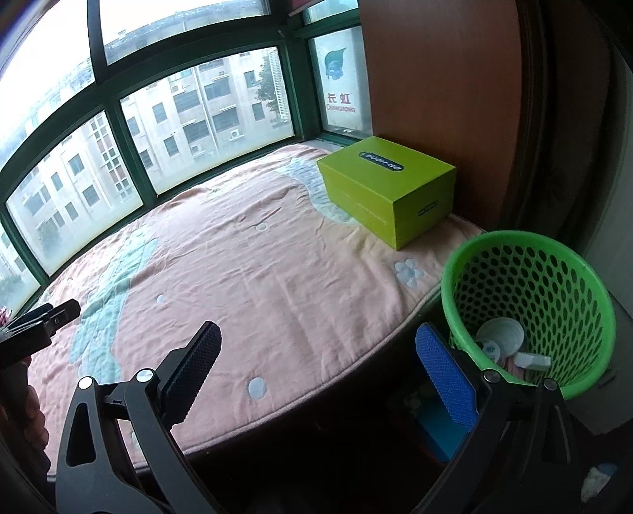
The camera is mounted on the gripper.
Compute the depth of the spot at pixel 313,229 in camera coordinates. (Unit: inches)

16.4

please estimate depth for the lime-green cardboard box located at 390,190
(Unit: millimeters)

303

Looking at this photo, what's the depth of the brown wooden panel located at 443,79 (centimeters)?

25.7

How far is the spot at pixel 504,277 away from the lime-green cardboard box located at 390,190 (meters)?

0.248

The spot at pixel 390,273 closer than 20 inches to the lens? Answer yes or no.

yes

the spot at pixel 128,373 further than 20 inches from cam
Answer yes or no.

no

